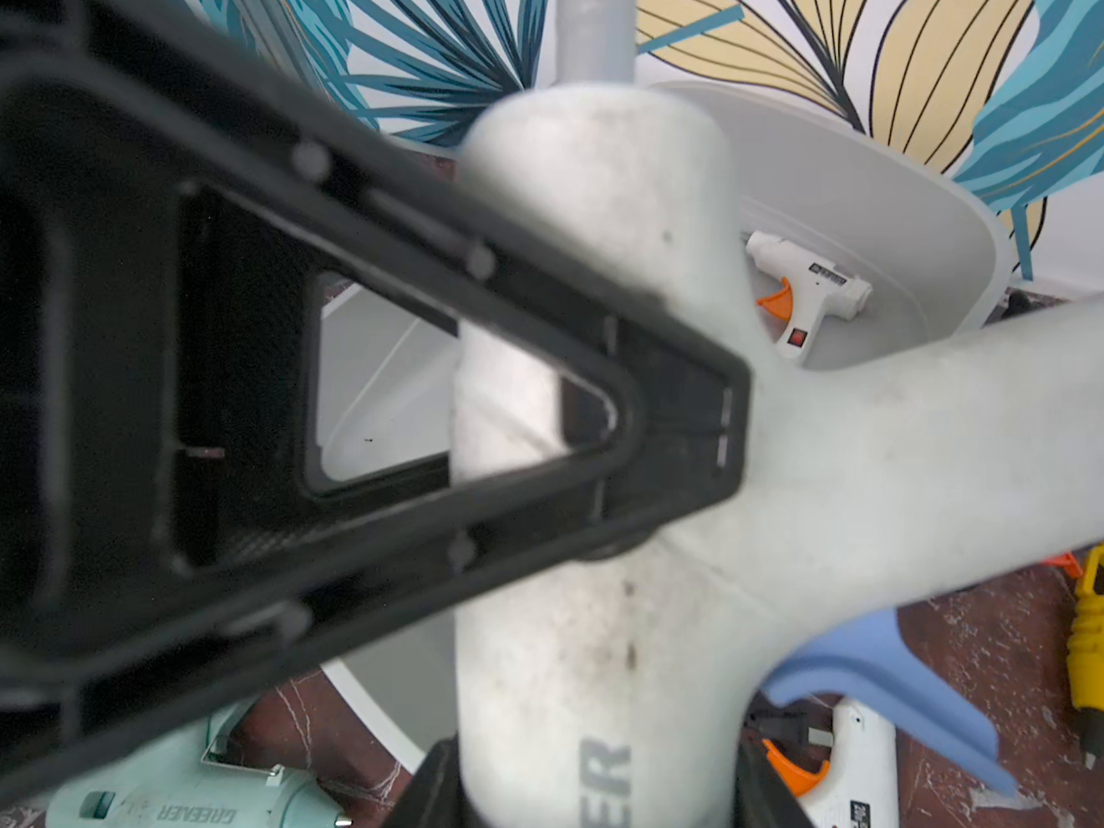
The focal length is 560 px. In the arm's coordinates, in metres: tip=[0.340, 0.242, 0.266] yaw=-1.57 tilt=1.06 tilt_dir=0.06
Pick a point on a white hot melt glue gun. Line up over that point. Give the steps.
White hot melt glue gun: at (586, 648)
Where the gripper would land: (596, 770)
Offset right in the image ≈ 0.002 m
Offset up in the image ≈ 0.009 m
Image right, in the arm's axes = (cos(yaw), sin(yaw)) = (cos(-1.57), sin(-1.57)) = (0.001, -1.000)
Image up, in the arm's axes = (-sin(yaw), cos(yaw)) = (1.000, 0.001)
Move = offset right · image right + offset up · image up = 0.002 · (0.001, -1.000) + 0.009 · (1.000, 0.001) = (0.009, -0.002) m
Goal = tip + move = (0.340, 0.242) + (0.009, -0.002) = (0.349, 0.240) m
Length of the move = √(0.009² + (-0.002)²) = 0.009 m
Lined up to begin with (within 0.02 m)? 0.009 < 0.02, so yes
